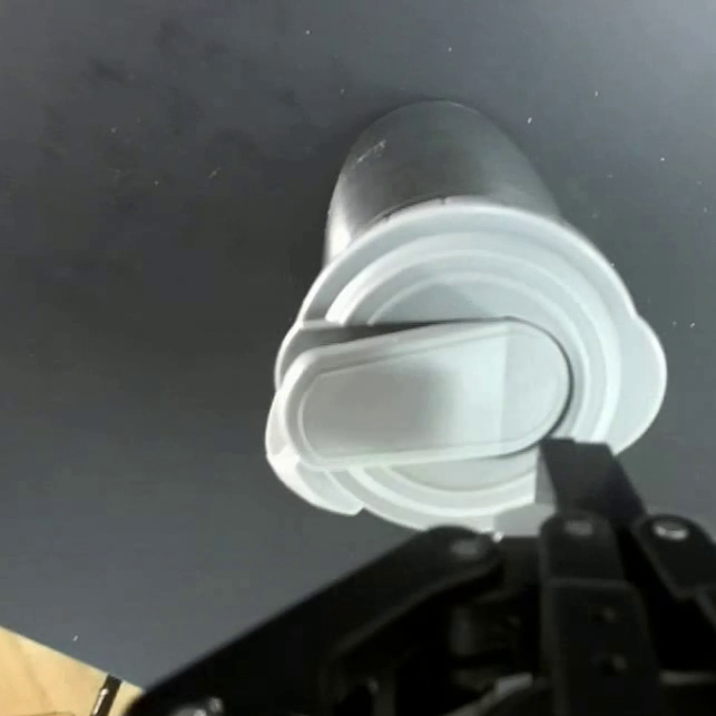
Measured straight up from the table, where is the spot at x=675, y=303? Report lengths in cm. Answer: About 0.0 cm.
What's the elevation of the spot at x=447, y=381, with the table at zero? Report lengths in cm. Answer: About 24.2 cm.
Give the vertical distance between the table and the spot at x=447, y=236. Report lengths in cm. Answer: About 24.0 cm.
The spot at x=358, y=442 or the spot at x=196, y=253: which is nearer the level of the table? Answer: The spot at x=196, y=253.
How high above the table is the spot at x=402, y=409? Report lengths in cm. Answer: About 24.0 cm.
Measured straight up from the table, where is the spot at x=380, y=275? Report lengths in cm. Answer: About 24.2 cm.
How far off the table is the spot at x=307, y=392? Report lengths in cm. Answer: About 24.1 cm.
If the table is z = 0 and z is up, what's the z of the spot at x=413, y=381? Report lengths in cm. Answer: About 24.2 cm.
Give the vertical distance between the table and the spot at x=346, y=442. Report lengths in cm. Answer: About 23.8 cm.
